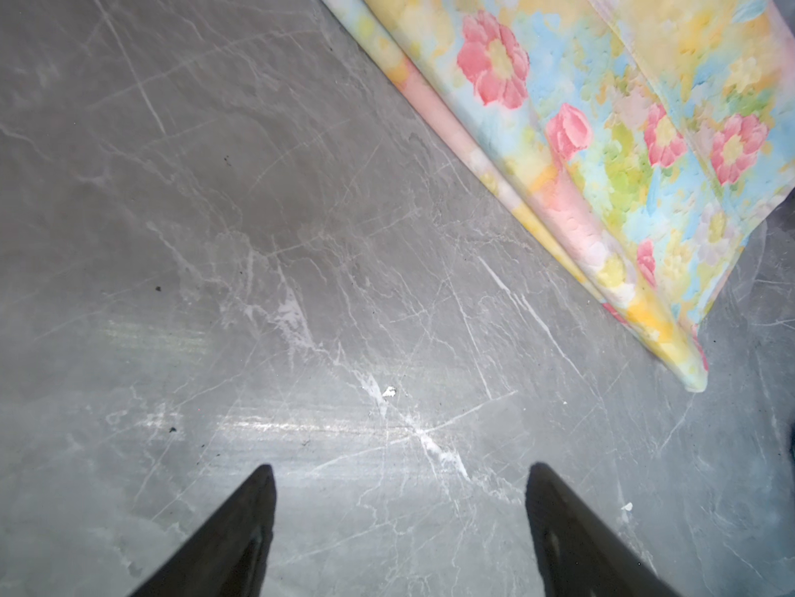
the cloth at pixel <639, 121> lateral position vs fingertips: 0.158 meters to the right
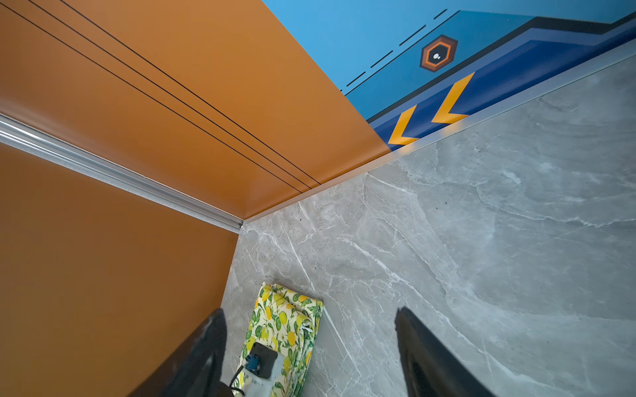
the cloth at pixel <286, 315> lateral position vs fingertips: 0.050 meters to the left
